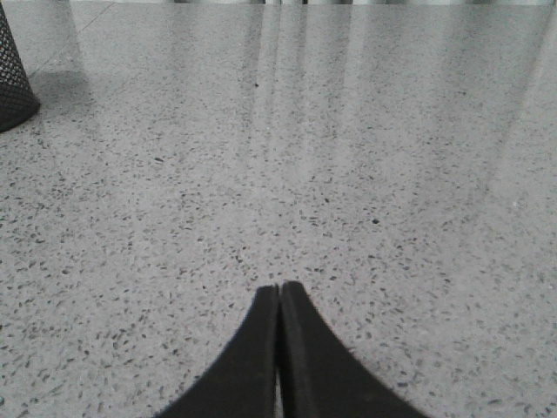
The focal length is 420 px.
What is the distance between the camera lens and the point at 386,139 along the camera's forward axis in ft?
0.881

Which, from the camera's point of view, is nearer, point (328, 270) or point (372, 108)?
point (328, 270)

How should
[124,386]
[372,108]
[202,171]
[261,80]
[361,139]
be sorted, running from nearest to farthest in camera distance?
[124,386] → [202,171] → [361,139] → [372,108] → [261,80]

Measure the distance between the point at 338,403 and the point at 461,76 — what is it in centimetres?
34.8

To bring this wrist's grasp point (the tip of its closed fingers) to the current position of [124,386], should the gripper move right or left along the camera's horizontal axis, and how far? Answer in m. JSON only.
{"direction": "left", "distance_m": 0.051}

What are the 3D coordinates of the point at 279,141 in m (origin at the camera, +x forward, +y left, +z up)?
(0.265, 0.001, 0.036)

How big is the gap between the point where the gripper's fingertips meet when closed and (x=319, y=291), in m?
0.055

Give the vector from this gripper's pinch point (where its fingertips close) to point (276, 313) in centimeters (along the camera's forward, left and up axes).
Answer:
(-2.2, 0.2, 0.7)

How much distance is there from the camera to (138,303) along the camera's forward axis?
6.45 inches

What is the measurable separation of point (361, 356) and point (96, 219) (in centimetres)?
13.6

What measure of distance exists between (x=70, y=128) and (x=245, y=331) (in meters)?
0.238

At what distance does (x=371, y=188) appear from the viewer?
0.226m

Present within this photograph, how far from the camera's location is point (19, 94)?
0.280 m

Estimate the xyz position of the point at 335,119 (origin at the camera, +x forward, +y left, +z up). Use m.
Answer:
(0.290, -0.036, 0.055)

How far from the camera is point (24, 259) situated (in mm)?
182

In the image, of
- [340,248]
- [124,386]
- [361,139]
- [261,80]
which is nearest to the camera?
[124,386]

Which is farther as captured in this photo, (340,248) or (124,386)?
(340,248)

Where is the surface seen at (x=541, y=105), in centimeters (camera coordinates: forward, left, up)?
(30.9, -18.6, 6.7)

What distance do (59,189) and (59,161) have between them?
2.9 centimetres

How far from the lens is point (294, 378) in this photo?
0.072 metres

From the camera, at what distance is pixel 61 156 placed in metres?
0.248

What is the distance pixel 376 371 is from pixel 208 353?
0.057 metres

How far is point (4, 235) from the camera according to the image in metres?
0.194

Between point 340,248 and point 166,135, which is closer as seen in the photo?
point 340,248

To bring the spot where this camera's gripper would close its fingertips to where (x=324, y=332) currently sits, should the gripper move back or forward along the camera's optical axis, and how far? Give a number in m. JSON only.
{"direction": "back", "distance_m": 0.031}

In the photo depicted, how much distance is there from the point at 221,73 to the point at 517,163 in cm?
22.9

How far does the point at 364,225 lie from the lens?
202mm
